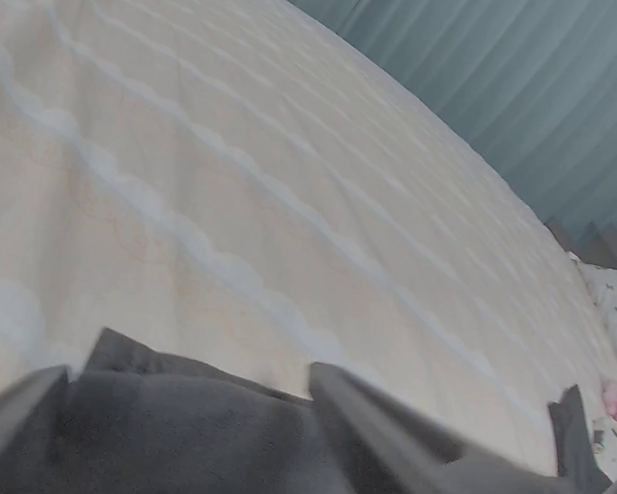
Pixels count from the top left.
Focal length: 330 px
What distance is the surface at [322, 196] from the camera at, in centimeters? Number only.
24.0

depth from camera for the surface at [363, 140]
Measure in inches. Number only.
14.8

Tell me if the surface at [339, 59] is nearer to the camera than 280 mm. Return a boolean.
False

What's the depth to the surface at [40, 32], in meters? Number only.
0.141

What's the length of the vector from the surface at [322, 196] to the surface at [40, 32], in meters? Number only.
0.230

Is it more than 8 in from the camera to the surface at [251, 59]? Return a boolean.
True

